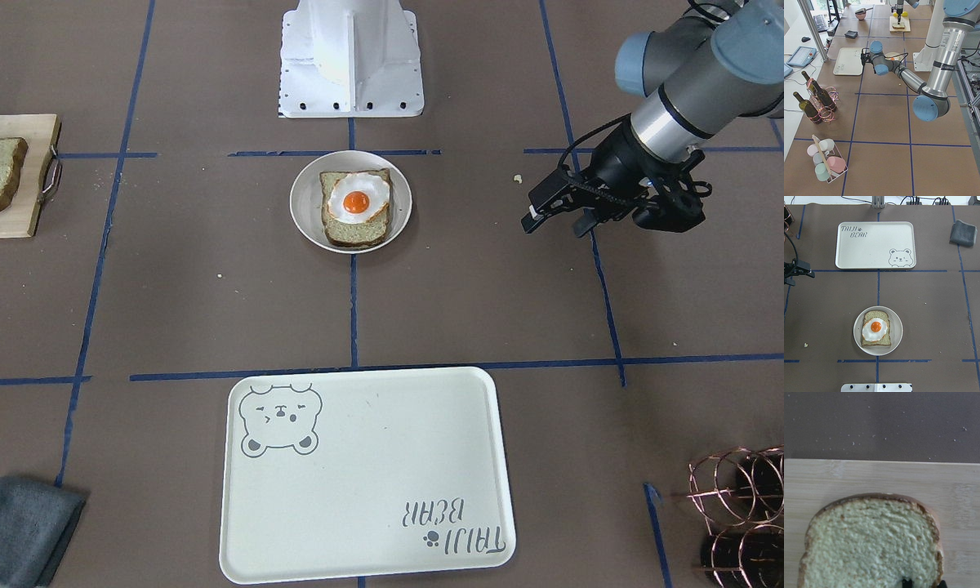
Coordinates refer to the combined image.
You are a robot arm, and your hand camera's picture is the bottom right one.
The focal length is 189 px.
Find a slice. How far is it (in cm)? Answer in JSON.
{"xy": [871, 547], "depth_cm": 13.9}
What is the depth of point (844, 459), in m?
0.165
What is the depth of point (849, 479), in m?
0.163
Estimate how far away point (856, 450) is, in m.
0.182
